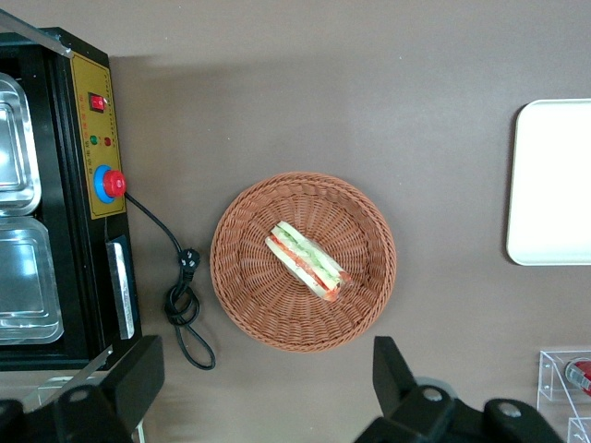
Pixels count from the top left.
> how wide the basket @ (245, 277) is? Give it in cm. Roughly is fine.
29
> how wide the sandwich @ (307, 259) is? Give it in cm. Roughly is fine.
5
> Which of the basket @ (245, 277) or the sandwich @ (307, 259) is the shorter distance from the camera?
sandwich
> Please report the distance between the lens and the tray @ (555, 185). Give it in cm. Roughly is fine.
58
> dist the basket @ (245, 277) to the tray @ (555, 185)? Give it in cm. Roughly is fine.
53
